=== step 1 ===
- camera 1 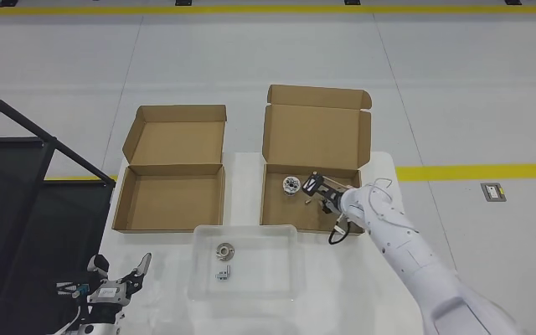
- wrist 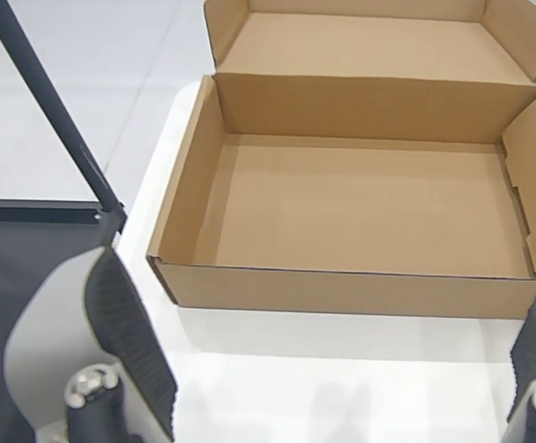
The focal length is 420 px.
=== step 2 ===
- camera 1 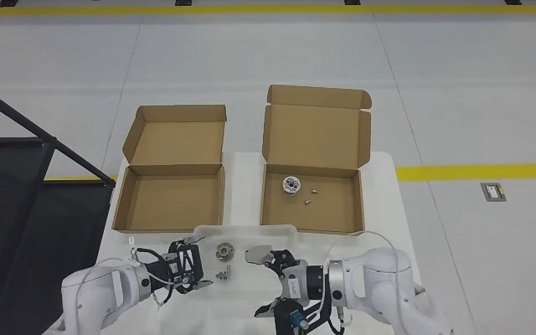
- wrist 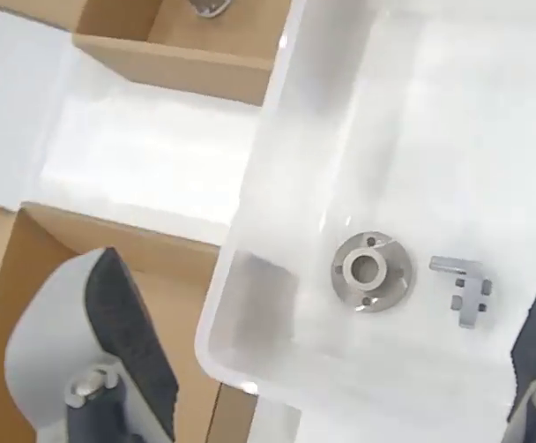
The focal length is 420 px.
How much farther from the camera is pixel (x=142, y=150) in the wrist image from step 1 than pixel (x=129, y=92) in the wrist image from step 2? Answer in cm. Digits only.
87.0

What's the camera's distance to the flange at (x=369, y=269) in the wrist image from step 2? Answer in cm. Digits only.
27.5

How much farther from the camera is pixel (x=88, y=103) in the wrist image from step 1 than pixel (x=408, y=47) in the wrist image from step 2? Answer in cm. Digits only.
109.8

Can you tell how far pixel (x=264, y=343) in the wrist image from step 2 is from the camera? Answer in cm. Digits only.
27.4

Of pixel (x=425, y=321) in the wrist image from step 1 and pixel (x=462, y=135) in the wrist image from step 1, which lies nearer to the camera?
pixel (x=425, y=321) in the wrist image from step 1

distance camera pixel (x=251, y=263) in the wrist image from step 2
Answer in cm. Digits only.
25.9

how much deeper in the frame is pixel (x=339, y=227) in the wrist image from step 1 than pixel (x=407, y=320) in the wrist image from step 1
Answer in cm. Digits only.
5.9

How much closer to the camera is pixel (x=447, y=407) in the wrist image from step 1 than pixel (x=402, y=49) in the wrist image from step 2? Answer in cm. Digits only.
5.2

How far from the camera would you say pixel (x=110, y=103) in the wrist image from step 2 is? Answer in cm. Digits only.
41.7

